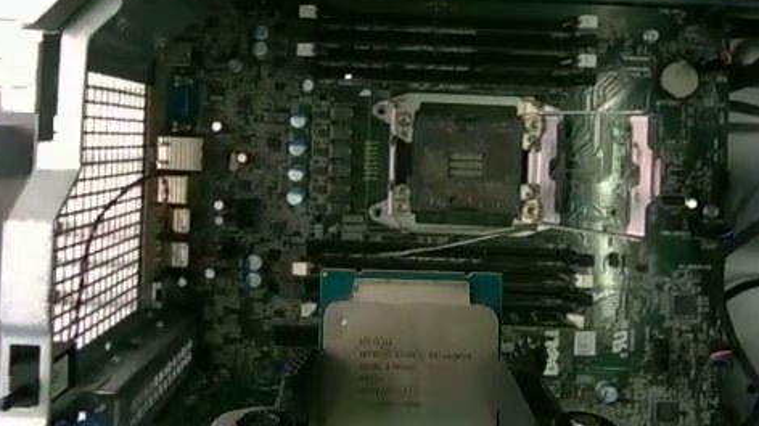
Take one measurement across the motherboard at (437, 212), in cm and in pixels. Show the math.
True size ≈ 30.3 cm
Opposite edges: (152, 200), (723, 224)
Size in pixels = √((723 - 152)² + (224 - 200)²) = 572 px
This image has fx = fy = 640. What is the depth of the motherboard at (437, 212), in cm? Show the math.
Depth = focal length · true size / size in pixels = 640 · 30.3 / 572 = 33.9 cm
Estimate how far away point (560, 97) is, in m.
0.347
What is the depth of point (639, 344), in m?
0.345
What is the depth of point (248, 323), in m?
0.349
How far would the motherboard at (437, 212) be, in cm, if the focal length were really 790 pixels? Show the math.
Depth = focal length · true size / size in pixels = 790 · 30.3 / 572 = 41.8 cm
